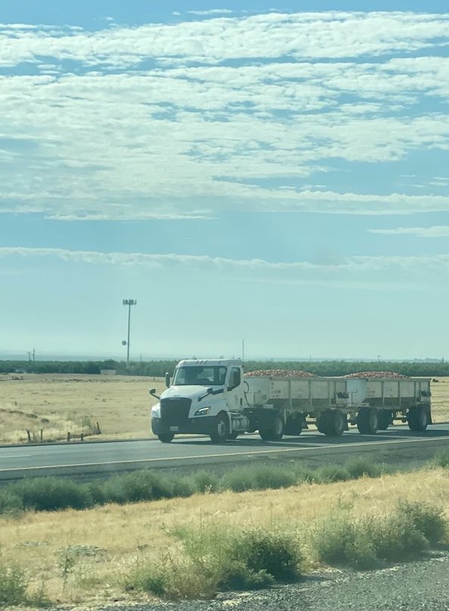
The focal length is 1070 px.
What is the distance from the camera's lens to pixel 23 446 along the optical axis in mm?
41131

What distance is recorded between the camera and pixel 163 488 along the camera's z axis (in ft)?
82.8

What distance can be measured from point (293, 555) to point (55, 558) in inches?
149

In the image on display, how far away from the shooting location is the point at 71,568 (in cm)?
1301

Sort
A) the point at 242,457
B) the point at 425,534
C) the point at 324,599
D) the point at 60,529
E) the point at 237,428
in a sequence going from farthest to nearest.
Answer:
1. the point at 237,428
2. the point at 242,457
3. the point at 60,529
4. the point at 425,534
5. the point at 324,599

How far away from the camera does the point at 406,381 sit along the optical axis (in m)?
48.8

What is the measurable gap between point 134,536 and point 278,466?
1319 cm

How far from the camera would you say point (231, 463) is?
106ft

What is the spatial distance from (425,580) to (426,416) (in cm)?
3910

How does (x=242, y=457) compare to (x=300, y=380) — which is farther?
(x=300, y=380)

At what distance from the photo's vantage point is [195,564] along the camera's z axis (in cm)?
1157

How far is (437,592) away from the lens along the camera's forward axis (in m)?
10.8

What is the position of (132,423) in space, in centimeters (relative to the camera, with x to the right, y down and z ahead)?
(-514, 664, 6039)

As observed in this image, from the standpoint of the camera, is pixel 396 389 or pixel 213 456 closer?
pixel 213 456

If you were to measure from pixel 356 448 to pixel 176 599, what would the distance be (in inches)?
1093

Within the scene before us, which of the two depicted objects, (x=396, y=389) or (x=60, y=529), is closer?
(x=60, y=529)

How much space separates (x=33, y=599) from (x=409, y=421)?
1583 inches

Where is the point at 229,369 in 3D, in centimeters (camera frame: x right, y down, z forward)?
(19, 248, 4144)

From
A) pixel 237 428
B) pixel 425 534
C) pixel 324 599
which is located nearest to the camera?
pixel 324 599

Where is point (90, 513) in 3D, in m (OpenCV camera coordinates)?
(-2.70, 4.20, 21.64)

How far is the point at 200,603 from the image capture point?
34.6ft

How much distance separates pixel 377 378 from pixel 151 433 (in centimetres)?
1128

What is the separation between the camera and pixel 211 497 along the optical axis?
2320 cm
